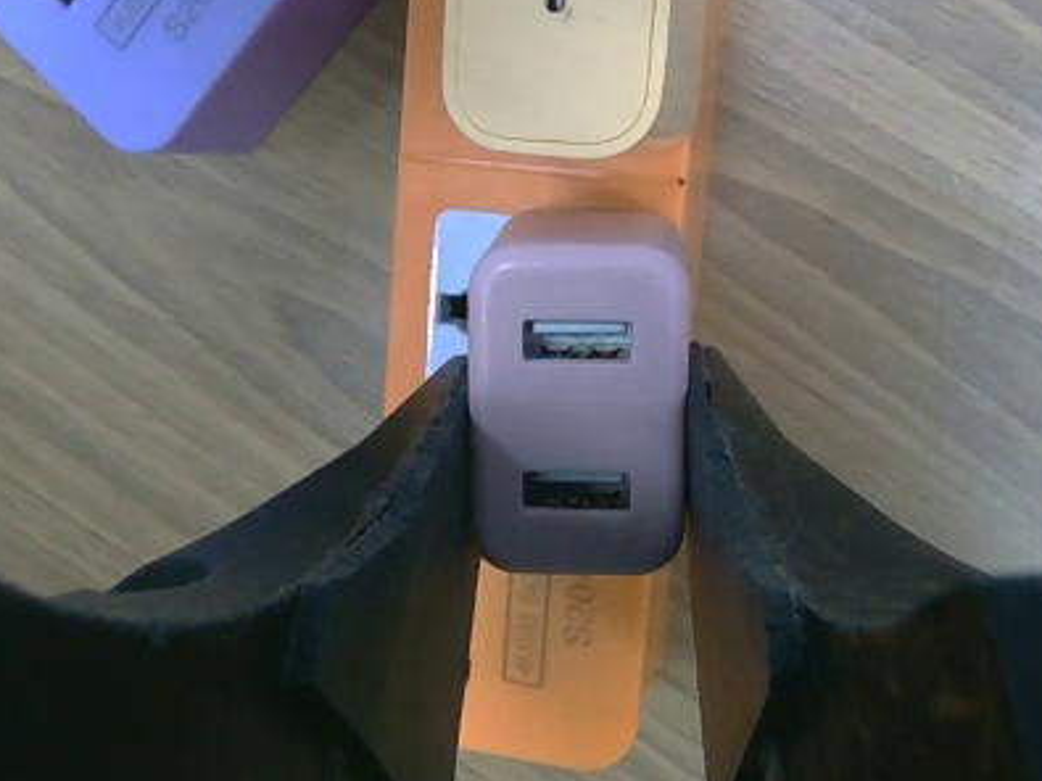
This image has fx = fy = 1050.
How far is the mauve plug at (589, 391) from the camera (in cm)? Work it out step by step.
Actual size ~ 2.6 cm
Opposite edges: (468, 391), (684, 391)
Apparent size = 684 - 468 = 216 px
Depth = focal length * actual size / apparent size = 1050 * 2.6 / 216 = 12.6 cm
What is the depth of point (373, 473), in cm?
10.0
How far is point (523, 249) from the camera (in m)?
0.122
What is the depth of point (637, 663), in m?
0.159
